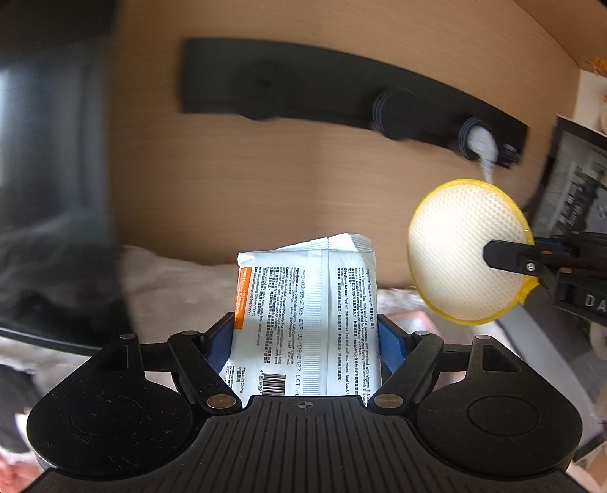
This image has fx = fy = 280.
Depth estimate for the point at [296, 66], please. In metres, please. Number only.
0.240
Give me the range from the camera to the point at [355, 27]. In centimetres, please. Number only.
23.0
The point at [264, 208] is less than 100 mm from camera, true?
no
